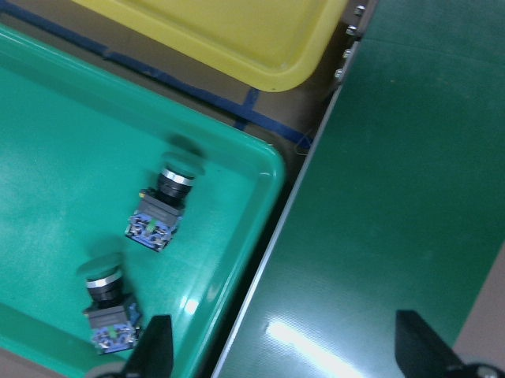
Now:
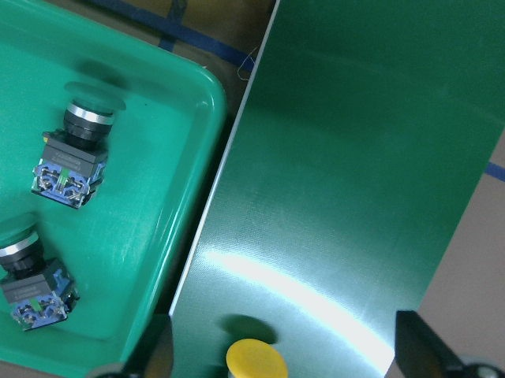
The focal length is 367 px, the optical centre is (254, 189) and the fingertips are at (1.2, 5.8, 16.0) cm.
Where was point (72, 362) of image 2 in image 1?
out of view
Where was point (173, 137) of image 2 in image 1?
[238, 198]
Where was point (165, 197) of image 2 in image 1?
[226, 247]
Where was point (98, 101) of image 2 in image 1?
[185, 168]
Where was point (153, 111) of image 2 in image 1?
[224, 176]
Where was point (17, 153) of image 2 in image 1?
[117, 204]
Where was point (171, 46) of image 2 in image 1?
[243, 126]
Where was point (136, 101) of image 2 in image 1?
[212, 168]
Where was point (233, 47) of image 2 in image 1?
[292, 128]
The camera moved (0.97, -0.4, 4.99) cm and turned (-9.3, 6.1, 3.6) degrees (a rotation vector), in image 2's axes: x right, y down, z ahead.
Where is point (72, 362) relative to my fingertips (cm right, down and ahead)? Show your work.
In image 1: out of view, so can't triangulate
Depth by eye ≈ 28.2 cm
Right of the camera = (x − centre x) × depth ÷ focal length = (72 − 254) × 28.2 ÷ 367 = -14.0 cm
Down from the camera = (y − centre y) × depth ÷ focal length = (362 − 189) × 28.2 ÷ 367 = 13.3 cm
Offset = (right, down, depth) − fingertips = (-14.0, 13.3, 28.2) − (1.2, 5.8, 16.0) = (-15.2, 7.5, 12.2) cm
Between the fingers? no
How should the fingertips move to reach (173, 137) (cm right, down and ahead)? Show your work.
In image 1: (238, 198)
Lens distortion: small
Corrected for the turn = (238, 198) rotated by (9.3, -6.1, -3.6) degrees = (197, 140)
Parallax in x = 197 − 173 = 24 px
Pixels from centre = 197 − 254 = -57 px
Depth = (focal length × move right − pixels from centre × move ahead) ÷ parallax = (367 × 0.97 − (-57) × 4.99) ÷ 24 = (355.99 − (-284.43)) ÷ 24 = 640.42 ÷ 24 = 26.7 cm
Right of the camera = (x − centre x) × depth ÷ focal length = (173 − 254) × 26.7 ÷ 367 = -5.9 cm
Down from the camera = (y − centre y) × depth ÷ focal length = (137 − 189) × 26.7 ÷ 367 = -3.8 cm
Offset = (right, down, depth) − fingertips = (-5.9, -3.8, 26.7) − (1.2, 5.8, 16.0) = (-7.1, -9.6, 10.7) cm
Between the fingers? no
